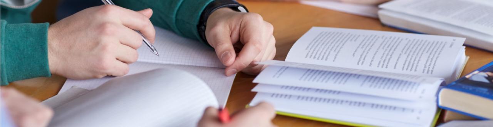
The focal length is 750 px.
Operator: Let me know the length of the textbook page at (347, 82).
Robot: 0.220 m
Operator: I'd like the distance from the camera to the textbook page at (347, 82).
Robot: 0.929 m
